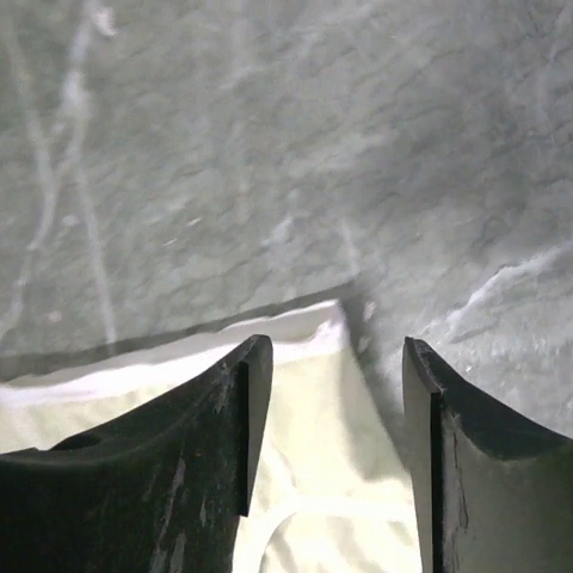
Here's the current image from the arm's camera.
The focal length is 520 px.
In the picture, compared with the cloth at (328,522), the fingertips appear higher.
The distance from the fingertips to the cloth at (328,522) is 12.8 cm.
